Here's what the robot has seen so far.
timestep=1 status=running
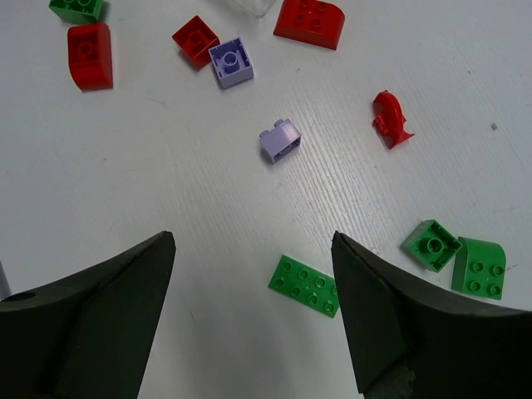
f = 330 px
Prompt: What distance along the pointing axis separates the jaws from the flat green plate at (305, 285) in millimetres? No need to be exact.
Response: 44

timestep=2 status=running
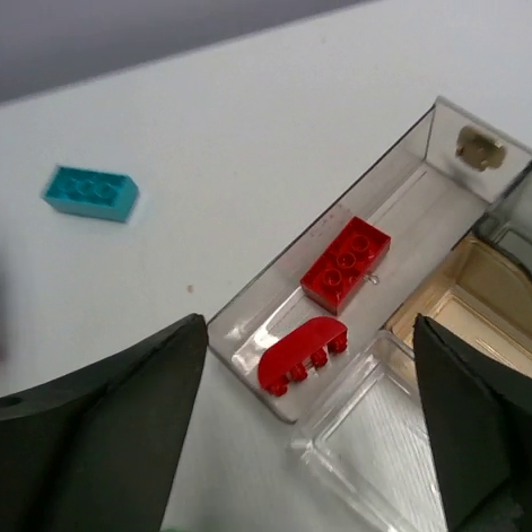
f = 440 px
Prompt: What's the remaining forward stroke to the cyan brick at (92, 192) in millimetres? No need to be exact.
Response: 189

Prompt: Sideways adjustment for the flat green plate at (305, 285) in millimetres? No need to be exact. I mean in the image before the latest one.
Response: right by 40

